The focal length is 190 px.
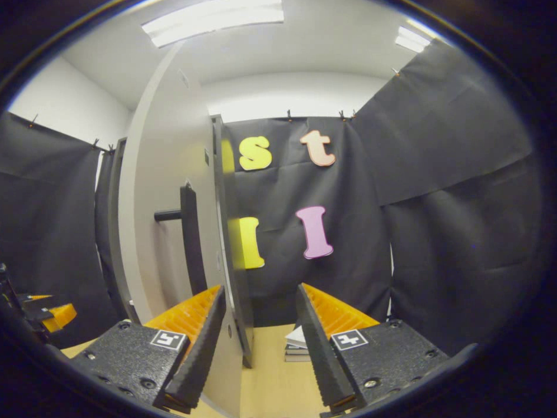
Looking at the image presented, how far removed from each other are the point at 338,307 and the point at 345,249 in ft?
1.23

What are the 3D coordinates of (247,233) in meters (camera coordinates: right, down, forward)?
(-0.075, 0.068, 0.445)

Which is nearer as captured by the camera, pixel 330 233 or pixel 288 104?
pixel 330 233

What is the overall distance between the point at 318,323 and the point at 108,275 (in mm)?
740

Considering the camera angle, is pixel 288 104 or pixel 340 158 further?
pixel 288 104

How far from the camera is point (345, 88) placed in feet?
2.91

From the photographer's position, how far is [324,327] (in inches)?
2.92

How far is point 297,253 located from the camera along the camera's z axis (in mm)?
436

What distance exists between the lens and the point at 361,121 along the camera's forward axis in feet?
1.53

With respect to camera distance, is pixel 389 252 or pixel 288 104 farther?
pixel 288 104

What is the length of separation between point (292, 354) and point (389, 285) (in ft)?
1.21

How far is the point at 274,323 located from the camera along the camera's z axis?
1.310 feet

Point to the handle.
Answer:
[190, 239]

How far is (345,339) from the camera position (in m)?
0.06

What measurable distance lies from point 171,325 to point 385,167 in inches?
20.45

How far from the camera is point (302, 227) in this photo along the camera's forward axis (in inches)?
17.66

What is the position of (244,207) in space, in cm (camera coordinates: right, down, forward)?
(-8.5, -0.3, 46.3)
